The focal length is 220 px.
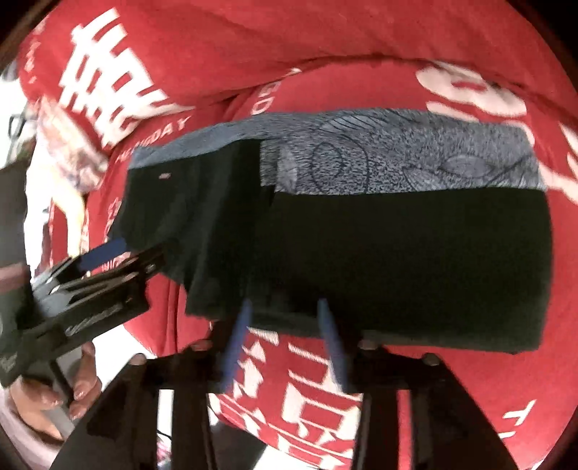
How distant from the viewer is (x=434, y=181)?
11.5cm

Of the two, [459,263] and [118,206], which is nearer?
[459,263]

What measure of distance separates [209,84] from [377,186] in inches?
10.54

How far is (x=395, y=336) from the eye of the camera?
0.367ft

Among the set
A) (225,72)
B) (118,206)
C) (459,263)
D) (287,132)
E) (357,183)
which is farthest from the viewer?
(118,206)

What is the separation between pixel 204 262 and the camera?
0.19m

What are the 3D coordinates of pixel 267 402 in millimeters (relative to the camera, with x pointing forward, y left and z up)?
(173, 15, -150)

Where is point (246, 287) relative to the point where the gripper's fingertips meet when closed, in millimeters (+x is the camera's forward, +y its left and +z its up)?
(39, 30, 4)

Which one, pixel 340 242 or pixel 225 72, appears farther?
pixel 225 72

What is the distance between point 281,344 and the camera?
0.564 feet

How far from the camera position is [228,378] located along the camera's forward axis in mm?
67

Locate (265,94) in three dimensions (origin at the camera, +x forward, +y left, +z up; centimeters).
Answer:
(21.4, 2.0, 17.6)

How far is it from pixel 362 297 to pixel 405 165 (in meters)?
0.09

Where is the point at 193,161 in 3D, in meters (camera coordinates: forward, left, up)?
(0.239, 0.109, 0.102)

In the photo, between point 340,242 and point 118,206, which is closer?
point 340,242

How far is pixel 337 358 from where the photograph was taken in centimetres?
7.8

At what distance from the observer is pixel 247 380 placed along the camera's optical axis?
0.620ft

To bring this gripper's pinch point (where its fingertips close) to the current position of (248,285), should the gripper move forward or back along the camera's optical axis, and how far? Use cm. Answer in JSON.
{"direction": "forward", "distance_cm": 3.7}

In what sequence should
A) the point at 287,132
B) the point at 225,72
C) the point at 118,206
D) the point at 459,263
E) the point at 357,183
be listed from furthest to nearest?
the point at 118,206
the point at 225,72
the point at 287,132
the point at 357,183
the point at 459,263

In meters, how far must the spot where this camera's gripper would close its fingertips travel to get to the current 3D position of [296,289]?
0.02

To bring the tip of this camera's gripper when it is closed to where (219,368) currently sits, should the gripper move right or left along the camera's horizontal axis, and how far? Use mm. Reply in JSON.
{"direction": "left", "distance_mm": 24}

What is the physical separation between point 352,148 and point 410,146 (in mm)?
42

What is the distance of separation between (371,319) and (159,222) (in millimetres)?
255

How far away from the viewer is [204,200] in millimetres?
213

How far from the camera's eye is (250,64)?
0.21 meters

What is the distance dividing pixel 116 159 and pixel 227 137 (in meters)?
0.39

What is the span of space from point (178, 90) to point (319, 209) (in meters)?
0.28
